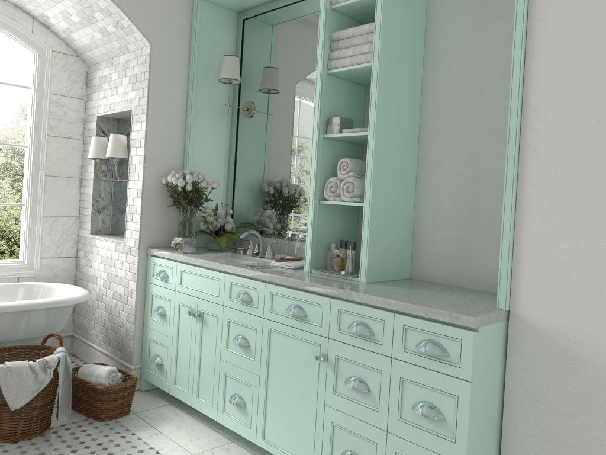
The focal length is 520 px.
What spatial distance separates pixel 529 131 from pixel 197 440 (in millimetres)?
2714

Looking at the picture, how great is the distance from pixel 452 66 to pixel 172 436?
293cm

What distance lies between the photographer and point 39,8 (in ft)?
14.6

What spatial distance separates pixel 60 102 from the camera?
15.8 feet

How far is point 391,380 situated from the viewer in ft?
8.12

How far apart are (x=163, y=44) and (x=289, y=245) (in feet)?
6.25

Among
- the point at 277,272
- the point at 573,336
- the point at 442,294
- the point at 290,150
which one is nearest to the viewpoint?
the point at 573,336

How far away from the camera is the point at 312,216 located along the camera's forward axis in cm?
328

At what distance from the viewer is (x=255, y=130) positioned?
14.5ft

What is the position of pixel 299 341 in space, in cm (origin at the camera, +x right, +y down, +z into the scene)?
(-2, 76, 293)

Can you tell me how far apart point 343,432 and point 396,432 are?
346 millimetres

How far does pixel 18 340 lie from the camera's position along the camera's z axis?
3759 millimetres

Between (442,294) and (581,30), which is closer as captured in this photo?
(581,30)

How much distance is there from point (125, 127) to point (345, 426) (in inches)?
132

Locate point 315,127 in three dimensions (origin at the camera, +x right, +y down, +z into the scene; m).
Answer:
(0.08, -0.49, 3.29)

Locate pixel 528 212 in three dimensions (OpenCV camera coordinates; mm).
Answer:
(1008, 34, 2347)

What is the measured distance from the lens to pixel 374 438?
2.53 metres

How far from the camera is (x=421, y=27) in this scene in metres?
3.23

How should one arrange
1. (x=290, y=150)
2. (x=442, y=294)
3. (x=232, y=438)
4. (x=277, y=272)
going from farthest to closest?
(x=290, y=150) → (x=232, y=438) → (x=277, y=272) → (x=442, y=294)

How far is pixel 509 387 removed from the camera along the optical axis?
2377 millimetres

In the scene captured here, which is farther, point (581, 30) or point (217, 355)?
point (217, 355)

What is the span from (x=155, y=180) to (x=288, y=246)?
1.20 m
